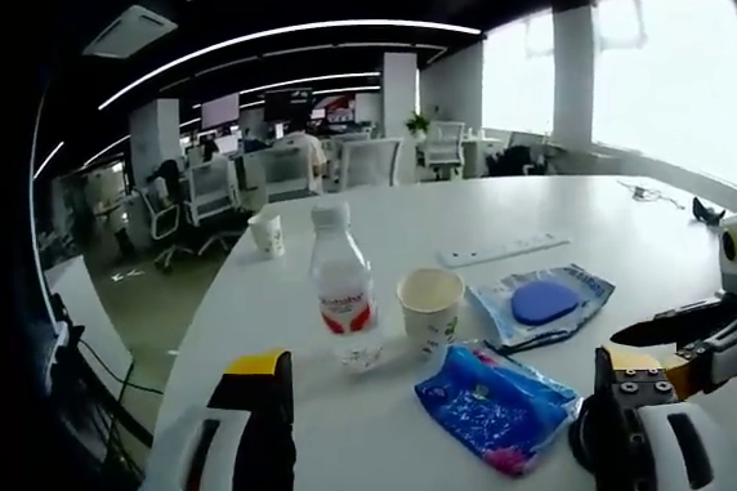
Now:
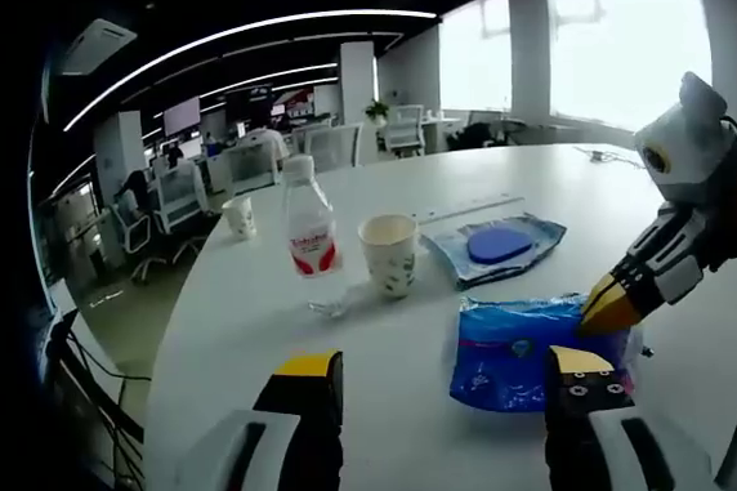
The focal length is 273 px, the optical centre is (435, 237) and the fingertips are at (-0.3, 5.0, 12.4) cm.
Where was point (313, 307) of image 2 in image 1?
[341, 359]
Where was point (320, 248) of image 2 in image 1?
[353, 309]
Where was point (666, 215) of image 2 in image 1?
[720, 297]
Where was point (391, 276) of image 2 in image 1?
[430, 341]
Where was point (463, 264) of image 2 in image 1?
[506, 326]
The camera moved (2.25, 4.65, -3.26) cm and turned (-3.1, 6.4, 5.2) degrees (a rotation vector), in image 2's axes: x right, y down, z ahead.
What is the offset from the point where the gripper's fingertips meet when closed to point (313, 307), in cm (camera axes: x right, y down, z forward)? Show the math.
Same point in image 1: (341, 359)
Lens distortion: too large to triangulate
Depth ≈ 28.7 cm
Right of the camera ≈ -14.1 cm
Down from the camera ≈ 8.1 cm
Offset = (right, down, depth) - fingertips = (-14.1, 8.1, 28.7) - (-0.3, 5.0, 12.4) = (-13.8, 3.1, 16.3) cm
Is that point where the fingertips would close? no
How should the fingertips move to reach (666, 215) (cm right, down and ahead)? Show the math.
Same point in image 1: (720, 297)
Lens distortion: too large to triangulate
Depth ≈ 15.5 cm
Right of the camera ≈ 18.0 cm
Down from the camera ≈ -1.7 cm
Offset = (right, down, depth) - fingertips = (18.0, -1.7, 15.5) - (-0.3, 5.0, 12.4) = (18.3, -6.7, 3.1) cm
Is that point where the fingertips would close? no
